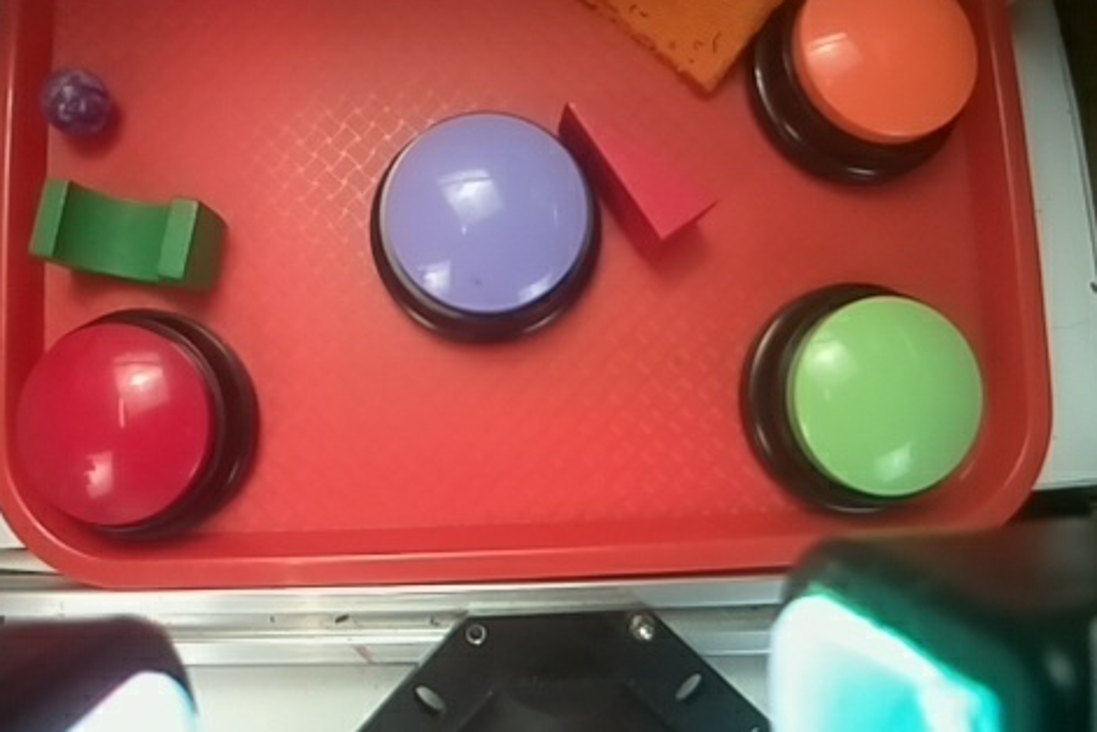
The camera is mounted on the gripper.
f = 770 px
Tell me how wide the purple ball located at (x=78, y=99) is. [mm] A rough figure will do.

Approximately 26 millimetres

Depth estimate for the purple ball located at (x=78, y=99), please. [mm] A rough figure will do.

Approximately 281 millimetres

